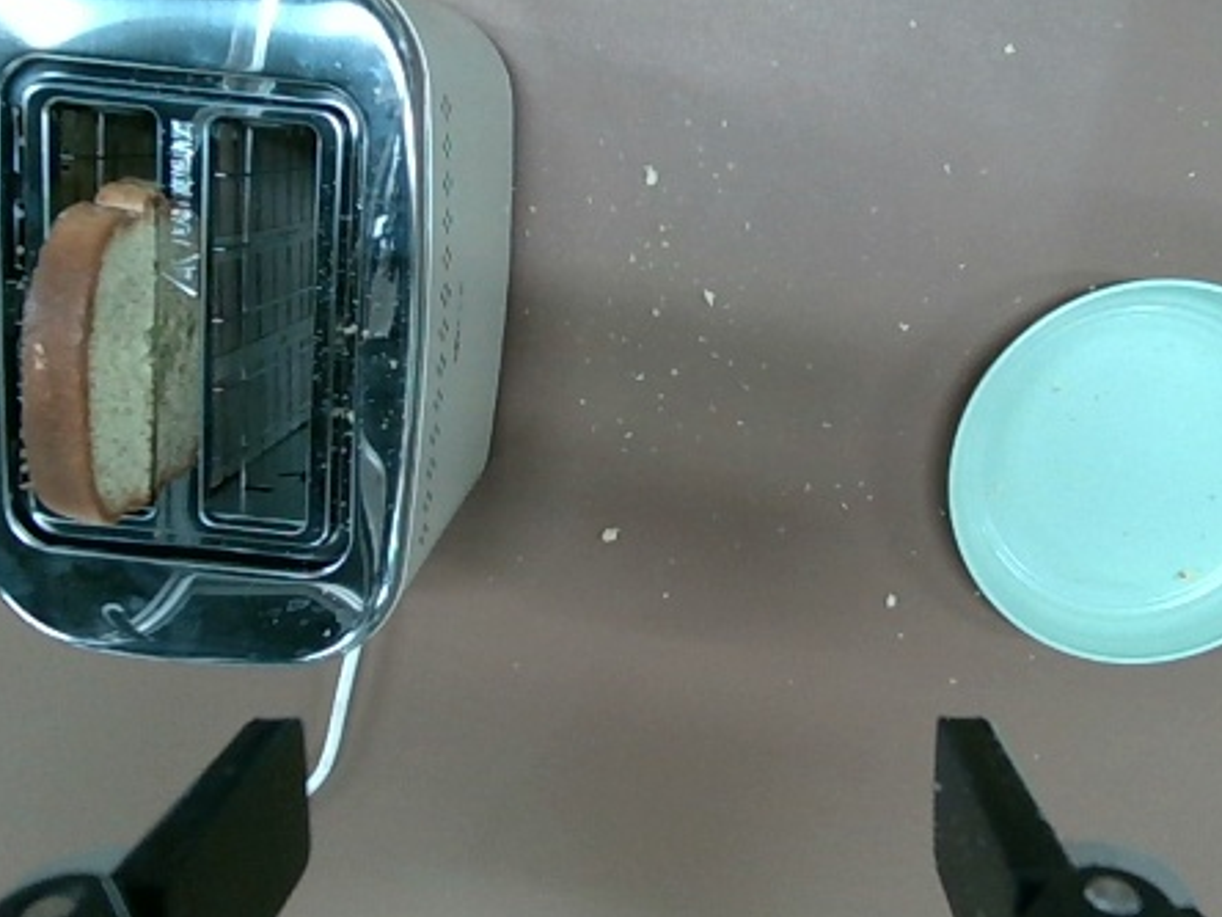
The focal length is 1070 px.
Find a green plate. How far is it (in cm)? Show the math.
Pixel: (1151, 455)
Edges: (1150, 282), (1150, 659)
Apparent size = 659 − 282 = 377 px
Real size ≈ 19.8 cm
Distance = focal length × real size ÷ apparent size = 1070 × 19.8 ÷ 377 = 56.2 cm
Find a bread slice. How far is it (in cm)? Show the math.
Pixel: (111, 326)
Edges: (110, 185), (110, 521)
Apparent size = 521 − 185 = 336 px
Real size ≈ 10.5 cm
Distance = focal length × real size ÷ apparent size = 1070 × 10.5 ÷ 336 = 33.4 cm
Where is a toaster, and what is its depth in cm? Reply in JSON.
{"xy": [312, 111], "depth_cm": 33.6}
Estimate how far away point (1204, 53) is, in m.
0.507
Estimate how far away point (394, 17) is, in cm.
33.4
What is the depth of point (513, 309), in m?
0.533
